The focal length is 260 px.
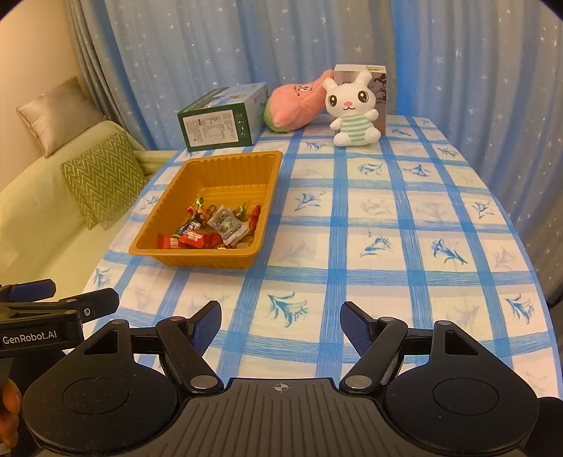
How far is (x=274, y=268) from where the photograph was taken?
38.7cm

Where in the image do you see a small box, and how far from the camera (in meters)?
[380, 97], 0.560 meters

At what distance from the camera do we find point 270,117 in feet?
2.204

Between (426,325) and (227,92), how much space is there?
2.622 feet

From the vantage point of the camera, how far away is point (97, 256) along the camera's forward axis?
97.1cm

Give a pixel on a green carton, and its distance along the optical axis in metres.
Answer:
[222, 119], 0.627 metres

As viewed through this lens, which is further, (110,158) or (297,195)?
(110,158)

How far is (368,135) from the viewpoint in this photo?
1.825 feet

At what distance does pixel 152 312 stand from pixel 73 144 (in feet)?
4.141

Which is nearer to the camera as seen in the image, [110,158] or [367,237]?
[367,237]

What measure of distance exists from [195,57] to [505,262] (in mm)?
1233

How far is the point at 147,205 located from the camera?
1.805ft

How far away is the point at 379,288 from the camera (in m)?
0.335

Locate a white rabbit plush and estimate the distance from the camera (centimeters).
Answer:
(354, 110), 54.0 centimeters

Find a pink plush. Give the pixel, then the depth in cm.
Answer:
[296, 105], 63.0 cm

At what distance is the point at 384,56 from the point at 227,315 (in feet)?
2.723

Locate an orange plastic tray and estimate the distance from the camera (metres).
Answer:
(232, 161), 0.515 metres

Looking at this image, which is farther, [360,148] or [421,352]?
[360,148]

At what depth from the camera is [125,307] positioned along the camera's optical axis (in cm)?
36.5

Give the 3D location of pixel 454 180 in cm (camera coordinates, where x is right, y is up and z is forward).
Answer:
(37.3, 13.6, 46.6)

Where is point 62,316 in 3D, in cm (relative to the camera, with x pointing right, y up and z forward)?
(-11.8, -3.9, 10.2)

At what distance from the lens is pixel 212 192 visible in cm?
54.4
